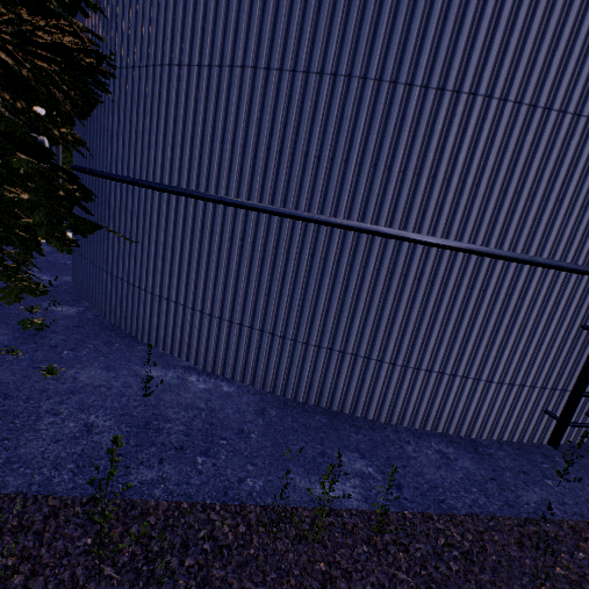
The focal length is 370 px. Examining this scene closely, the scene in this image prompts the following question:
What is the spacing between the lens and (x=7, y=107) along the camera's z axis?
574cm

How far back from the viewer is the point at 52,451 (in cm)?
378

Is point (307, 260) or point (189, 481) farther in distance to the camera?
point (307, 260)

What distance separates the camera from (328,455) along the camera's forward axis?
183 inches

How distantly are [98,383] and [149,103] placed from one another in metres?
4.43

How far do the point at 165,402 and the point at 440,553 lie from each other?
3712 millimetres

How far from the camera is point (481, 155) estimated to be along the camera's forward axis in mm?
4812

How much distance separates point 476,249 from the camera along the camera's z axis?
505 centimetres

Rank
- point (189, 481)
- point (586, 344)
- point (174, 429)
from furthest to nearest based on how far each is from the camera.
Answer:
1. point (586, 344)
2. point (174, 429)
3. point (189, 481)

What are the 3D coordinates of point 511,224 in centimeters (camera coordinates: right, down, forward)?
(281, -89, 502)

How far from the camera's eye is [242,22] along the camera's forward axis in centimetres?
512

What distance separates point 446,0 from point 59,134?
641 centimetres

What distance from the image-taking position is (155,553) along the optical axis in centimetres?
279

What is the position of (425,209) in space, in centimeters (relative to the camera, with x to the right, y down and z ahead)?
(170, -108, 499)

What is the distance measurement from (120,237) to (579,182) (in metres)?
7.12

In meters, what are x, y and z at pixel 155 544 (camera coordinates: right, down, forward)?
(-1.14, 2.05, 2.88)

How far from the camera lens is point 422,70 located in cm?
469

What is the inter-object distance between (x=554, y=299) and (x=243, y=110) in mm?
5050

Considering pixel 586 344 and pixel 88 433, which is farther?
pixel 586 344

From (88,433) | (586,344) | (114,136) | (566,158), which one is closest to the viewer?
(88,433)

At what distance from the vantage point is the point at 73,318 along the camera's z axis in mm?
7206

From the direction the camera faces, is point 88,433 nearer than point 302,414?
Yes

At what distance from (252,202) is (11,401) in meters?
4.08
